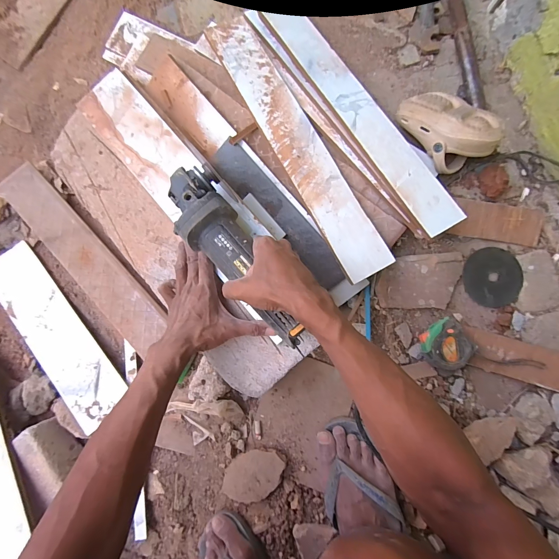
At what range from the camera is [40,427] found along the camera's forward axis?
1.668ft

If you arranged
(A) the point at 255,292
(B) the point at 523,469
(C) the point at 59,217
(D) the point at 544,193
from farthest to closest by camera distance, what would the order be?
(C) the point at 59,217 > (D) the point at 544,193 > (B) the point at 523,469 > (A) the point at 255,292

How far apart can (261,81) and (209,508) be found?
0.734 metres

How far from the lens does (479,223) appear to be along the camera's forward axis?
1.596 ft

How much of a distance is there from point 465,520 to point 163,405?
30.3cm

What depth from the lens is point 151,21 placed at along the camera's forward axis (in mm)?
585

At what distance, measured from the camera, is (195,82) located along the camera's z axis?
1.598ft

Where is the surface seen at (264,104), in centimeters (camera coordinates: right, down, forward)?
(-2.4, -28.4, 48.1)

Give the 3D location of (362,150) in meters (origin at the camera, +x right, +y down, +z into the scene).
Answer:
(0.126, -0.196, 0.452)

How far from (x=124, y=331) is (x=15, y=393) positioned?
0.246m

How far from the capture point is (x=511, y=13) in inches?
17.57

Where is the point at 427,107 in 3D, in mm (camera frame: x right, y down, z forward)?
(224, -260, 449)

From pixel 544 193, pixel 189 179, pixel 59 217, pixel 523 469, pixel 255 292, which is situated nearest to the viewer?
pixel 255 292

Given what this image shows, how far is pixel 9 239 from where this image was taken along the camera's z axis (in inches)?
23.18

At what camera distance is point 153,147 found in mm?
456

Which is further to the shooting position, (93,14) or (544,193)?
(93,14)

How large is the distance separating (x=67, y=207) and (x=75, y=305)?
0.187 metres

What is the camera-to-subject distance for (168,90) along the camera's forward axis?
491 millimetres

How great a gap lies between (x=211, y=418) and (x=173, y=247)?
30.5 cm

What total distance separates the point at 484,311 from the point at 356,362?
334mm

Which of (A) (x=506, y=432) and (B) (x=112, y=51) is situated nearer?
(A) (x=506, y=432)

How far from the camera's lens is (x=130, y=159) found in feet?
1.505

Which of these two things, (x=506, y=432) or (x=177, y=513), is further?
(x=177, y=513)
